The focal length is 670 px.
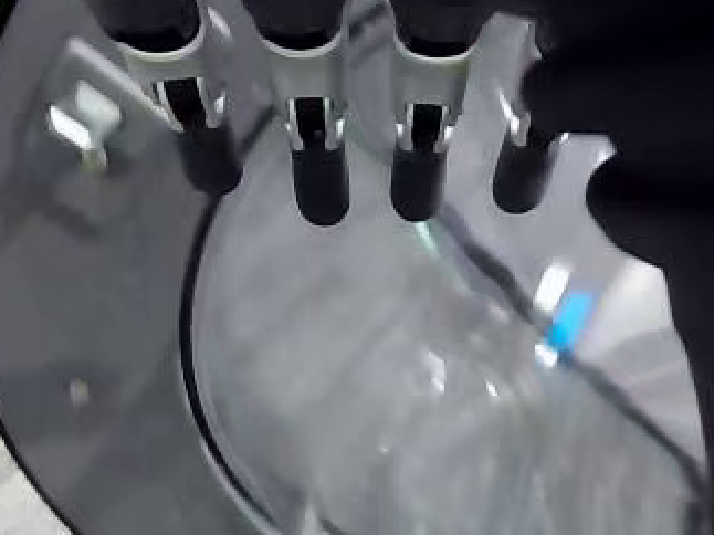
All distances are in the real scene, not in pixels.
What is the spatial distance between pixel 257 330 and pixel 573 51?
0.18 meters

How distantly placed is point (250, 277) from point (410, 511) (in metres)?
0.11

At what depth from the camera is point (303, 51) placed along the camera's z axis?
0.13m

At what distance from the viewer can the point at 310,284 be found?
0.731ft

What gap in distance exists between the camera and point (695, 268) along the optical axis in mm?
59

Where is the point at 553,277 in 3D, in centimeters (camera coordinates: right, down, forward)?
(7.3, 0.4, 23.9)

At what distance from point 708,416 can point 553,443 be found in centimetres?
19.9

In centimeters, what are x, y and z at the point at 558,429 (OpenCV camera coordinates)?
(8.1, 6.5, 25.5)

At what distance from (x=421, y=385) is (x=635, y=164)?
0.20m

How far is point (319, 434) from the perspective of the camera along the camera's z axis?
24.5cm

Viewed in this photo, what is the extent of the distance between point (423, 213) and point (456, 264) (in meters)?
0.05

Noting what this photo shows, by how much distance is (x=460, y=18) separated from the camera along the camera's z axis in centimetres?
11.6

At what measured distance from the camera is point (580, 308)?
0.24 metres

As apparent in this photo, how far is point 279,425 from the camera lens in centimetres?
23.9

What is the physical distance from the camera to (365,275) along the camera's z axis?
22.7 cm

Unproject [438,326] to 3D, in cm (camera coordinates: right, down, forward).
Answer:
(3.0, 2.2, 24.4)

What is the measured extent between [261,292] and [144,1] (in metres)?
0.13

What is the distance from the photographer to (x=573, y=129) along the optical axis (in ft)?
0.23
